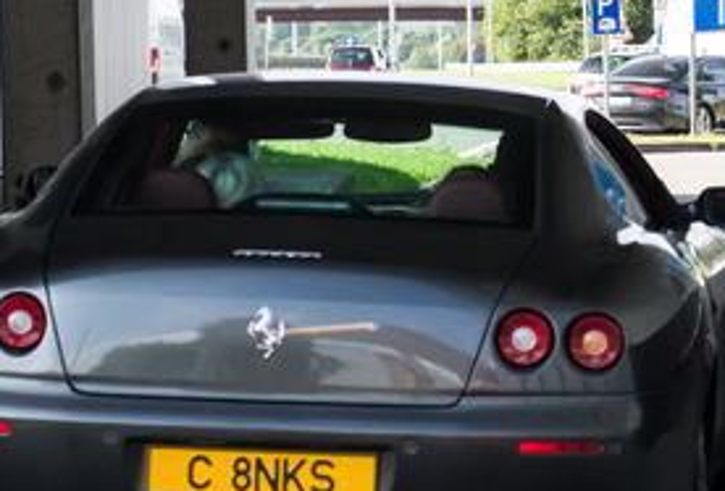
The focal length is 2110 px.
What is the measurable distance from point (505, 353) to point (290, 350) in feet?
1.49

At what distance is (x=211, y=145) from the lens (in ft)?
17.4

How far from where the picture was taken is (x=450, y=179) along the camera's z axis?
4.99m

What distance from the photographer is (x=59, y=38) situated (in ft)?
41.5

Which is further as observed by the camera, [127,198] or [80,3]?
[80,3]

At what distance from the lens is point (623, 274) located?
186 inches

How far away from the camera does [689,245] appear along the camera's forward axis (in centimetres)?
602

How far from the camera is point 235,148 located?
5348 millimetres

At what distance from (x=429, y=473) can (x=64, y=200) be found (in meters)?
1.19

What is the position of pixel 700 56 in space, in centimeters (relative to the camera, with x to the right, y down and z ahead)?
(548, -307, 3402)

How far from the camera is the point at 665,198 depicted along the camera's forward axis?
6.29m

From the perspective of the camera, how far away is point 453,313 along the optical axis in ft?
14.6

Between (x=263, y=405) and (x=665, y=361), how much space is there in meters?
0.91

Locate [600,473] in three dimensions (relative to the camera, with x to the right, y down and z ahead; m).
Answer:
(0.50, 0.48, 4.45)

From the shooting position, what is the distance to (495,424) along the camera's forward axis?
4.41m

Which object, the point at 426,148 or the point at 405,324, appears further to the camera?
the point at 426,148

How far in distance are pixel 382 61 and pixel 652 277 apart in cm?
5742

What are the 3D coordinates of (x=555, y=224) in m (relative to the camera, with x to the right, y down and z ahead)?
(0.44, -0.05, 4.79)

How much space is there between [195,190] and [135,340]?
67 centimetres

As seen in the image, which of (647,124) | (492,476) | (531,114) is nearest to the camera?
(492,476)

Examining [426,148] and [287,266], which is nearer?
[287,266]

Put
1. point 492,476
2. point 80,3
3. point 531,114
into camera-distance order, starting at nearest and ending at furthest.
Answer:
point 492,476 < point 531,114 < point 80,3

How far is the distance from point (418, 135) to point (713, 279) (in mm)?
1221
